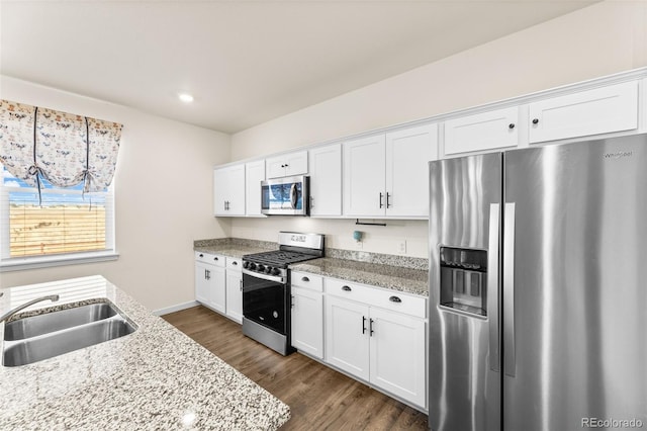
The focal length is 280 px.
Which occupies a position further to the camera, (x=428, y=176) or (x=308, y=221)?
(x=308, y=221)

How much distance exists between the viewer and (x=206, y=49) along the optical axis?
223cm

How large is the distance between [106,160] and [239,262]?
198cm

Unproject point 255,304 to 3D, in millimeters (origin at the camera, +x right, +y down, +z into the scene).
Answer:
(-765, 992, 3094)

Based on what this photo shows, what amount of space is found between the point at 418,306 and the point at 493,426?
72 centimetres

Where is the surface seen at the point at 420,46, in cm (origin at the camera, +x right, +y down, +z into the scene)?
(78, -137, 223)

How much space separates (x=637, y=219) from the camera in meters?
1.19

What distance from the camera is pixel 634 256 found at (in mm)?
1196

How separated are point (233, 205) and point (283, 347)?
2.17 meters

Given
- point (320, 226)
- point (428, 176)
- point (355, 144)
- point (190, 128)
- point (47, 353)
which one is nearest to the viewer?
point (47, 353)

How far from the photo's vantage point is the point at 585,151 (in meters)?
1.28

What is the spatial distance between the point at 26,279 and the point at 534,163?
4504 millimetres

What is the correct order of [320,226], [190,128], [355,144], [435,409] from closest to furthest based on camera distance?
[435,409]
[355,144]
[320,226]
[190,128]

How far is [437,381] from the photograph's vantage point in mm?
1745

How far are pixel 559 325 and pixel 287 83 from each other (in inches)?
113

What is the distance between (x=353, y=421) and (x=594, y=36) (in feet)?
10.1

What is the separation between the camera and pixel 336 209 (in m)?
2.79

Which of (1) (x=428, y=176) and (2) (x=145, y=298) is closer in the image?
(1) (x=428, y=176)

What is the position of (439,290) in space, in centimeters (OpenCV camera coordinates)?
(73, 47, 173)

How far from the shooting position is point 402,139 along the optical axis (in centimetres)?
229

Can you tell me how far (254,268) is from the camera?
3.07 meters

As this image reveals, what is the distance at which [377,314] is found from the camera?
84.5 inches

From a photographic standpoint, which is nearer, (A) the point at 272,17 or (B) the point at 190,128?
(A) the point at 272,17
